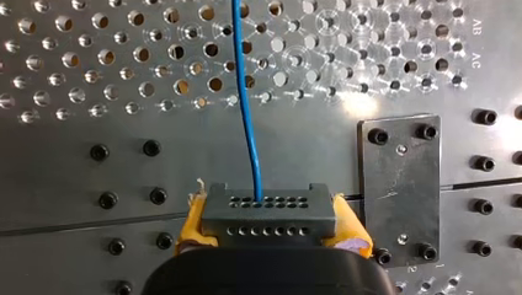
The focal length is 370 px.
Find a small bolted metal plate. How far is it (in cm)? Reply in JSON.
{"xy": [399, 160], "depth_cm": 23.5}
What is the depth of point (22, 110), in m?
0.215
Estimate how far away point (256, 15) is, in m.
0.216
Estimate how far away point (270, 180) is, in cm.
23.5
